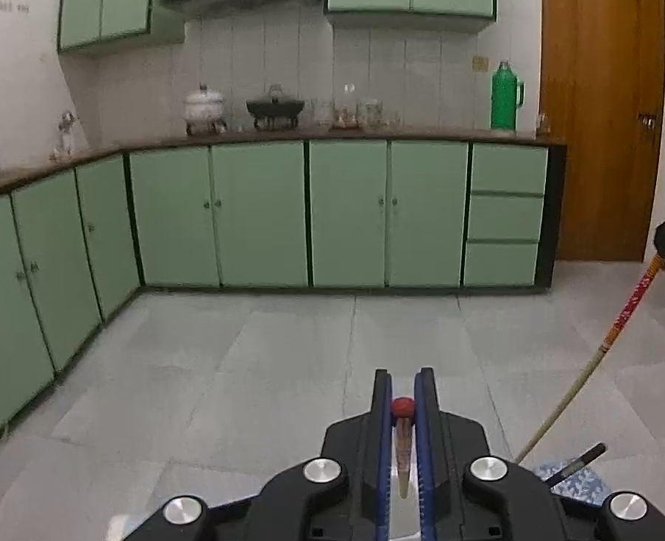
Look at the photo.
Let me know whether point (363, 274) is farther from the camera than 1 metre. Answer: Yep
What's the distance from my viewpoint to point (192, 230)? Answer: 2.20 metres
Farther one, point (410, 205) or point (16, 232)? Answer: Point (410, 205)
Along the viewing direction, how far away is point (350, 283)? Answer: 2.22 metres
